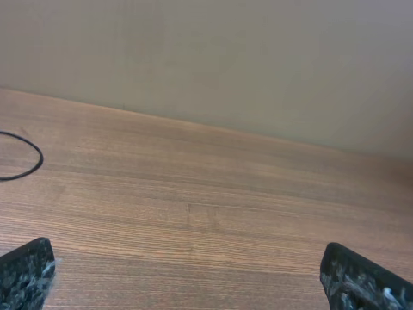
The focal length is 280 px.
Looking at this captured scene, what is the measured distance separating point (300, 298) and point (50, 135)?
0.424m

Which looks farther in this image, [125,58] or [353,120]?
[353,120]

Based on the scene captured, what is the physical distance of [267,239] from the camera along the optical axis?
0.367 m

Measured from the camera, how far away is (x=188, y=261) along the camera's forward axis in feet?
0.992

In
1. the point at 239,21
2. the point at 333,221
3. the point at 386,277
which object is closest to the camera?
the point at 386,277

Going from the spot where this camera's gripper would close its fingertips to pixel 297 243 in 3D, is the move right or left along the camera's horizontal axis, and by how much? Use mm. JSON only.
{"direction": "right", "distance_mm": 126}

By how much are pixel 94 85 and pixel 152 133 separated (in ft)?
0.566

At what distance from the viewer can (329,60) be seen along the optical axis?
2.016ft

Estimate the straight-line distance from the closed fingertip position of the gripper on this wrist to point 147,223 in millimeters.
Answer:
252

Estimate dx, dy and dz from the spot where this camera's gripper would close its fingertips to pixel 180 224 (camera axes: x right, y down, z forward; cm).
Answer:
(-2.6, 5.3, 25.3)

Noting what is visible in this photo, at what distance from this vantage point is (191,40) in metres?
0.556

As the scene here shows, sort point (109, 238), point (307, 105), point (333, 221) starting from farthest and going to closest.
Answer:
point (307, 105), point (333, 221), point (109, 238)

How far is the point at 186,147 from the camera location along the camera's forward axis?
0.524 meters

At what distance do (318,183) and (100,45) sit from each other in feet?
1.636

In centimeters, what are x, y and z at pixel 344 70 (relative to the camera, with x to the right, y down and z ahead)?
(30.4, -18.7, 63.1)

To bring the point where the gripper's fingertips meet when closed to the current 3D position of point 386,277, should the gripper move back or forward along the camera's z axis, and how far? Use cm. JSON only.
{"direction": "back", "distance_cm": 2.4}

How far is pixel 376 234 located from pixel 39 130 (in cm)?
56.2

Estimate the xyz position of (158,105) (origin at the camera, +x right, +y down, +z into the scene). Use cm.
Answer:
(-10.7, -11.0, 61.7)

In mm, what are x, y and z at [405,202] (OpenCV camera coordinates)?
(392, 94, 566)

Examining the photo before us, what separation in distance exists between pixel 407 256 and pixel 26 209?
0.514 meters

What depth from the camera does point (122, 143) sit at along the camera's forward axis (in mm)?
476

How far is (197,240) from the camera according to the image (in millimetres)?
332

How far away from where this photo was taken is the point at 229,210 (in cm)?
39.8

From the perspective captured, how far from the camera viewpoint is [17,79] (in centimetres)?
54.6

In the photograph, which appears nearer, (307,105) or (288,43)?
(288,43)

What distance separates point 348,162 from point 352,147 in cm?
9.5
